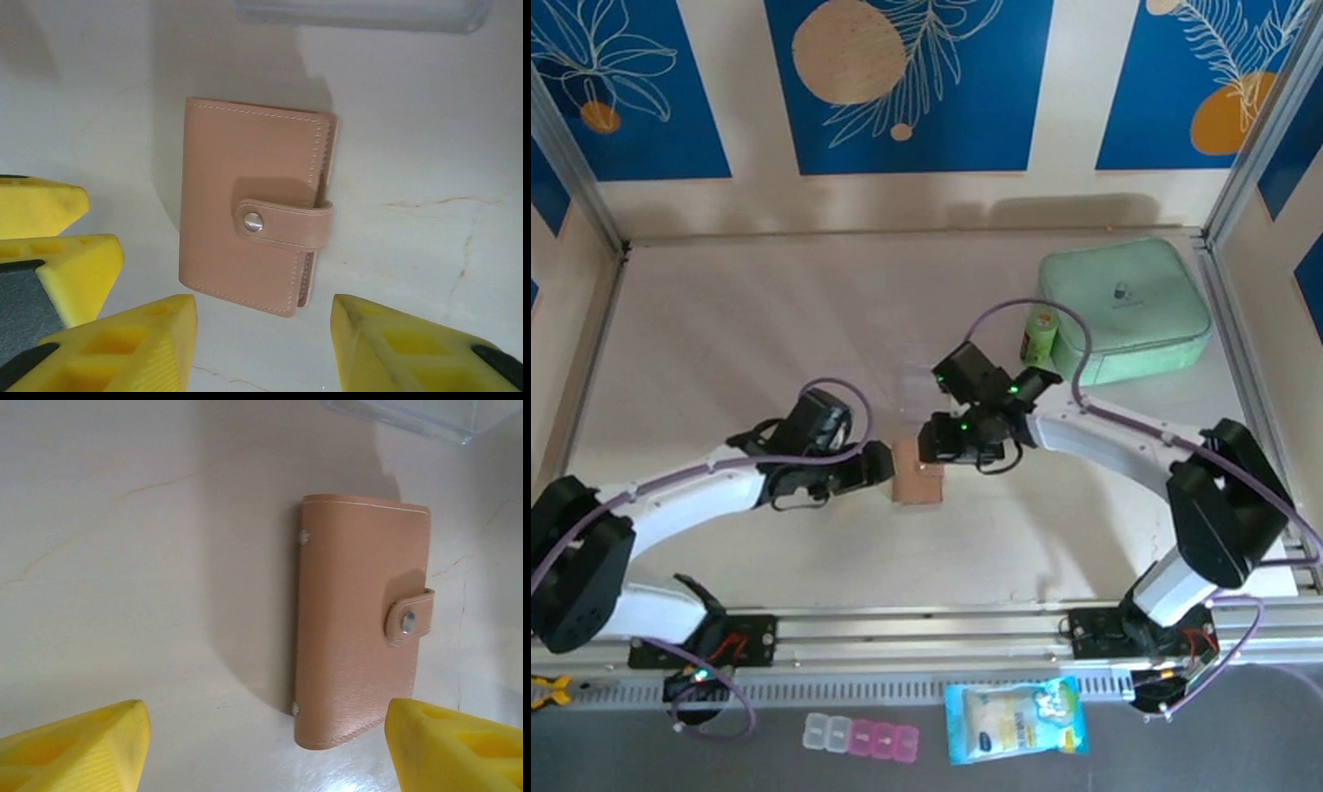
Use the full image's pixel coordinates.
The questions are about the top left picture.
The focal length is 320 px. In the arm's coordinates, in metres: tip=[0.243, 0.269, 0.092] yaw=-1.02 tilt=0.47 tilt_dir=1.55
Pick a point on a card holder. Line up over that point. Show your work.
Card holder: at (254, 205)
Spot straight below the gripper: (317, 242)
Gap right in the image ~ -0.029 m
Gap up in the image ~ 0.016 m
Image right, in the arm's axes = (cos(yaw), sin(yaw)) = (cos(-1.02), sin(-1.02)) = (0.523, -0.852)
Image up, in the arm's axes = (-sin(yaw), cos(yaw)) = (0.852, 0.523)
Move = gap right * image right + gap up * image up = -0.029 * (0.523, -0.852) + 0.016 * (0.852, 0.523) = (-0.002, 0.033) m
Goal = tip + move = (0.243, 0.269) + (-0.002, 0.033) = (0.241, 0.302) m
Length of the move = sqrt((-0.002)**2 + 0.033**2) = 0.033 m
Lined up already (within 0.02 m)? 0.033 >= 0.02, so no
